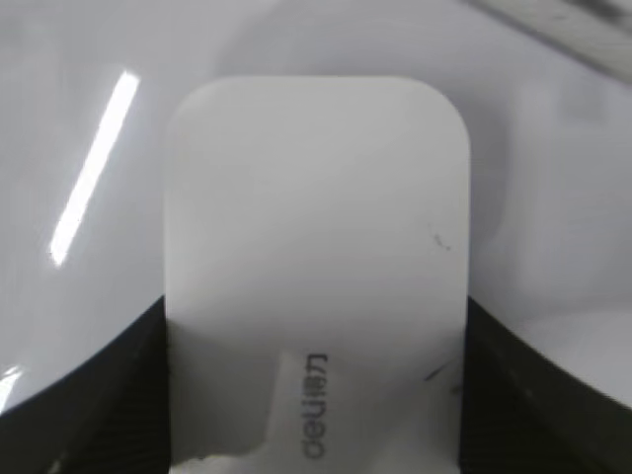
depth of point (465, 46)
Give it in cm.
11.8 cm
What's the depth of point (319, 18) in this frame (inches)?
4.7 in
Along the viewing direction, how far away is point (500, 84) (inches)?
4.7 in
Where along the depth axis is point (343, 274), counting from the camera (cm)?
9.8 cm
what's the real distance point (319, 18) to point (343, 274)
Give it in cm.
6.5 cm
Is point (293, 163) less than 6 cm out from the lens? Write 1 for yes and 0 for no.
0
